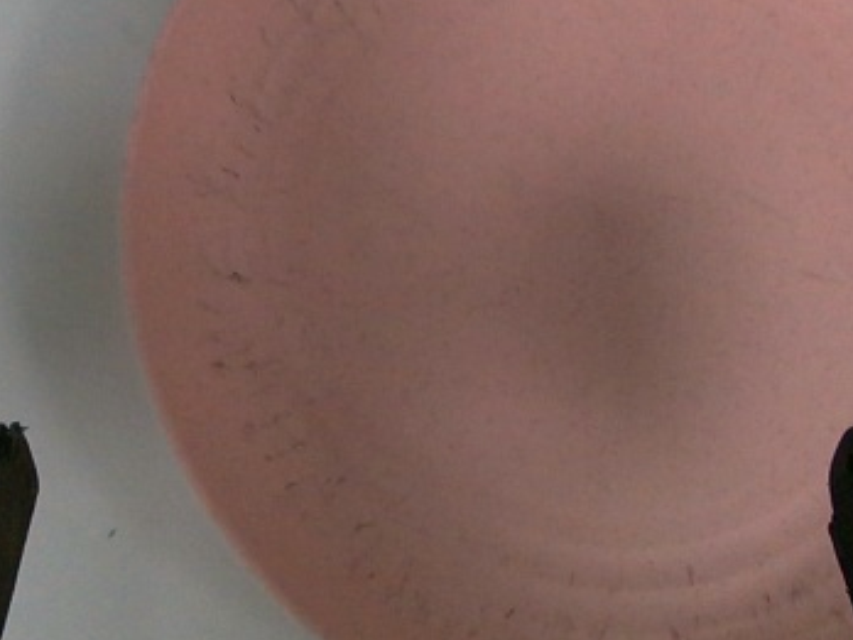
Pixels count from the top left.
Should the hand be moved left or right to match up with the pink plate at pixel (618,263)? -> right
